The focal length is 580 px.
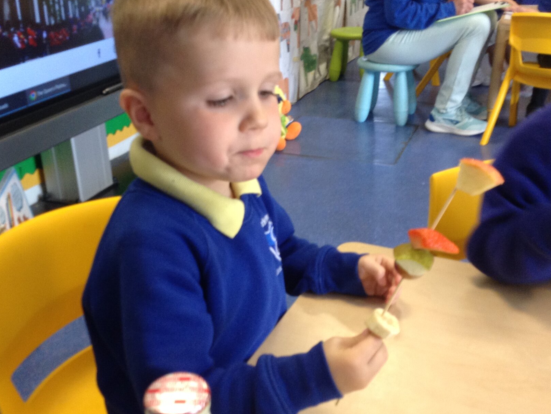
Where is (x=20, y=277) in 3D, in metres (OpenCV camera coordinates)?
(-0.36, 0.10, 0.81)

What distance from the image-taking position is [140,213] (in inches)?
26.2

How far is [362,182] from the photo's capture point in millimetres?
2822

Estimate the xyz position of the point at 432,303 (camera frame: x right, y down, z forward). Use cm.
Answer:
(21, 13, 77)

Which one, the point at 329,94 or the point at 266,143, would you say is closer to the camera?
the point at 266,143

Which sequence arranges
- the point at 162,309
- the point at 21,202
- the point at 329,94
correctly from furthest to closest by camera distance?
the point at 329,94
the point at 21,202
the point at 162,309

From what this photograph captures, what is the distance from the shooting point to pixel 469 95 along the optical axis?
422cm

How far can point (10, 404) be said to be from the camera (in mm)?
796

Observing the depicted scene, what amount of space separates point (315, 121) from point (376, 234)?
1.57m

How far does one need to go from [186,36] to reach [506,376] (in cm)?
52

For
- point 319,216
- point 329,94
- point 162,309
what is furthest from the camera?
point 329,94

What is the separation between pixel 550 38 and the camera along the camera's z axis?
3018mm

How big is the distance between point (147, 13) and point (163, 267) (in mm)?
291

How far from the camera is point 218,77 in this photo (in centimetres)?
65

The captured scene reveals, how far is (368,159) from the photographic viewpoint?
10.2 ft

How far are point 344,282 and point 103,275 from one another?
0.33 metres

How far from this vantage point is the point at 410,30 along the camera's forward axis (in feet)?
11.3

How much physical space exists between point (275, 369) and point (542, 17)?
2952 millimetres

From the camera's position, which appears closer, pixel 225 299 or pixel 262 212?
pixel 225 299

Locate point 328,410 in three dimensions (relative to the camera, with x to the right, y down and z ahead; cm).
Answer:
(6, 21, 60)

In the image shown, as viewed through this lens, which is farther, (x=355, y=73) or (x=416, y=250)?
(x=355, y=73)

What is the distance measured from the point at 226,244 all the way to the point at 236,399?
0.65ft

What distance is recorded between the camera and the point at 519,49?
125 inches
